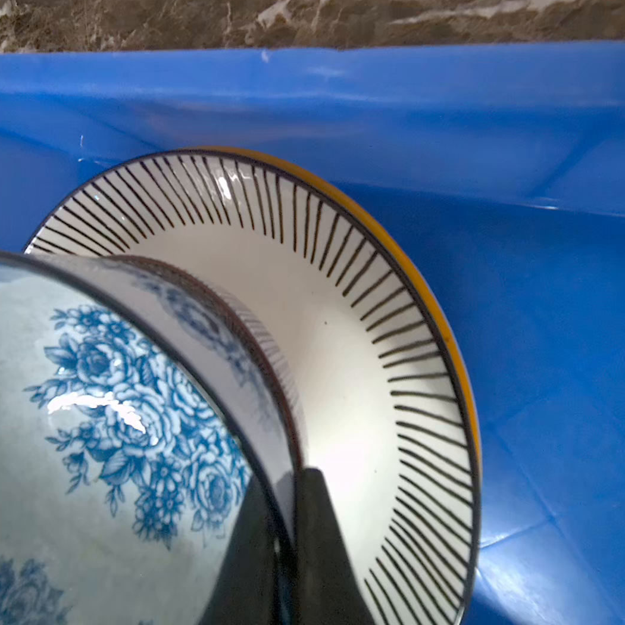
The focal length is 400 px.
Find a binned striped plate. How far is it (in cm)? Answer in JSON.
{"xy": [365, 344], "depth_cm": 14.3}
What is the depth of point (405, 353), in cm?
12.5
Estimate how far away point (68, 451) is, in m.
0.136
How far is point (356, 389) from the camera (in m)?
0.149
